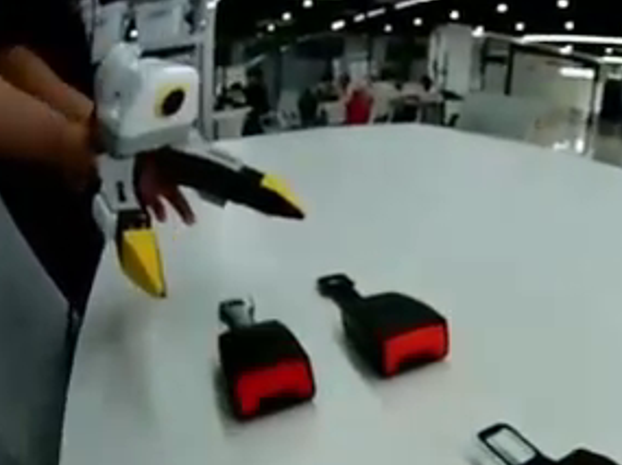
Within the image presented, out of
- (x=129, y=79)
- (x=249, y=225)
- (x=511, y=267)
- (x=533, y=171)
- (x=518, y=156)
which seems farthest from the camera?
(x=518, y=156)

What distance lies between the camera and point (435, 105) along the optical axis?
5.03 m

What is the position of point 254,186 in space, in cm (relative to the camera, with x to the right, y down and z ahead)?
(-4.5, -3.6, 35.9)

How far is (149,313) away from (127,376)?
0.323ft

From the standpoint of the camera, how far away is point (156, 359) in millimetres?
329

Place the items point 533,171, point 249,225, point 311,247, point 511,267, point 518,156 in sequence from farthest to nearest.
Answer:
1. point 518,156
2. point 533,171
3. point 249,225
4. point 311,247
5. point 511,267

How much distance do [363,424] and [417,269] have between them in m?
0.22

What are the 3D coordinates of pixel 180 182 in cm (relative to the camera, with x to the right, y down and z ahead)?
(-11.3, -4.6, 38.5)

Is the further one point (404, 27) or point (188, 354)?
point (404, 27)

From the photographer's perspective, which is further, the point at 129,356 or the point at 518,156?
the point at 518,156

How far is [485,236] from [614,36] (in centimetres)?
614.9

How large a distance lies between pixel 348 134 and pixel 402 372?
4.475 feet

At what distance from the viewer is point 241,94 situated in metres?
5.57

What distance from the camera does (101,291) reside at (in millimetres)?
471

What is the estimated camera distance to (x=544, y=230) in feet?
1.72

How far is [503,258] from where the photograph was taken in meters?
0.44

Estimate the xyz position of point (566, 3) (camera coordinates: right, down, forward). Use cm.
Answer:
(291.3, -322.0, 489.2)

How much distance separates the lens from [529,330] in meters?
0.31

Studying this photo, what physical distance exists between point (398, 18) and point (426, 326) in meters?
6.75

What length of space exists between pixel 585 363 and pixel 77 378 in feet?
1.23

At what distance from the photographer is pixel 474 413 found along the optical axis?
23.1 centimetres

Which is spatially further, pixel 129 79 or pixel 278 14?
pixel 278 14

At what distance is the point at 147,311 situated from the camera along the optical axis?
408 millimetres
